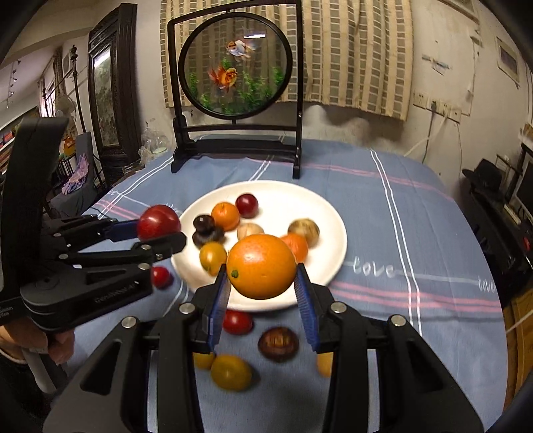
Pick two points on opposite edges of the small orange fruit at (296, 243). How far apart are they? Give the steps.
Physical size ≈ 3.8 cm
Endpoints: (289, 233), (306, 257)
Size in the image = √((306 − 289)² + (257 − 233)²) = 29 px
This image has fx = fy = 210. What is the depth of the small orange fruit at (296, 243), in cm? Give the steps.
Depth = focal length × physical size / size in the image = 210 × 3.8 / 29 = 27.5 cm
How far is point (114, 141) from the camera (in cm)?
127.1
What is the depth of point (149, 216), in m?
0.154
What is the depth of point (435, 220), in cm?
30.9
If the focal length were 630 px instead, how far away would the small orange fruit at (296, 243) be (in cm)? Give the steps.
Depth = focal length × physical size / size in the image = 630 × 3.8 / 29 = 82.6 cm
